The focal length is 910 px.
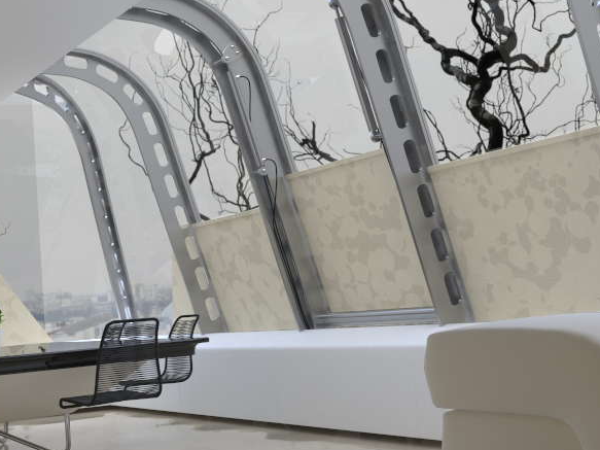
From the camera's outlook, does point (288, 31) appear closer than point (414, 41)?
No

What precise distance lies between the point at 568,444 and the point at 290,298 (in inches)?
212

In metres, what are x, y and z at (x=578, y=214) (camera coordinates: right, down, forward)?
(1.53, -0.06, 5.05)

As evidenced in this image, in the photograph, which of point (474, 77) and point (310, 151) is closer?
point (474, 77)

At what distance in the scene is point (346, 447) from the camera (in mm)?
5787

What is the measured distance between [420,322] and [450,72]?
171 cm

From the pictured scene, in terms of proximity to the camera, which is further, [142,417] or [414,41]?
[142,417]

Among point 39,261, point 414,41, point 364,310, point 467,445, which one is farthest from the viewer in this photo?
point 39,261

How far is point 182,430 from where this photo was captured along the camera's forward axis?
7215mm

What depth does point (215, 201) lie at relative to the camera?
8.01 metres

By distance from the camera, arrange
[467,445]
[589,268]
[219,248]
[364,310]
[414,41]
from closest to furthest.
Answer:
[467,445]
[589,268]
[414,41]
[364,310]
[219,248]

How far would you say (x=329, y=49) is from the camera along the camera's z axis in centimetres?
630

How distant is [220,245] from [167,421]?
1.61 meters

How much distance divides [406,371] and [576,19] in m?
2.37

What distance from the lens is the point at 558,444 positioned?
169 centimetres

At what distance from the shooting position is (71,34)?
20.7 ft

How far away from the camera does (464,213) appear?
5.70m

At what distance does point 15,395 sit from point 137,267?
3971 millimetres

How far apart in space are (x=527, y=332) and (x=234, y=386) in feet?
19.0

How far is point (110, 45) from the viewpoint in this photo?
7.71 metres

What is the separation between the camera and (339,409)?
20.5ft

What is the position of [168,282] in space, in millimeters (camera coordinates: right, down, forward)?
(-1326, 580, 9152)

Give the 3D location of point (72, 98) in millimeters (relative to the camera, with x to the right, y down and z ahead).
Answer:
(-2254, -1254, 9030)
